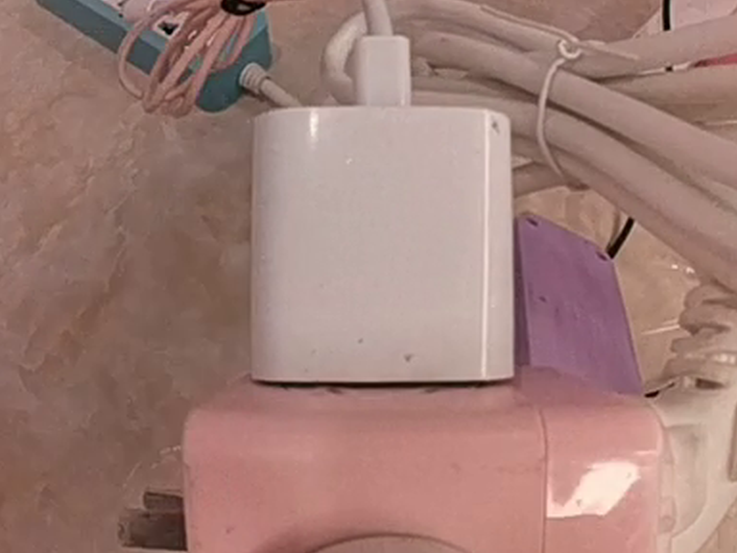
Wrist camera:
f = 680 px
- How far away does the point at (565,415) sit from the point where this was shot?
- 79 millimetres
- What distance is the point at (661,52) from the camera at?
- 114 millimetres
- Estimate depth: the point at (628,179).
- 110 millimetres
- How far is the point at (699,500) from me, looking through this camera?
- 98 millimetres
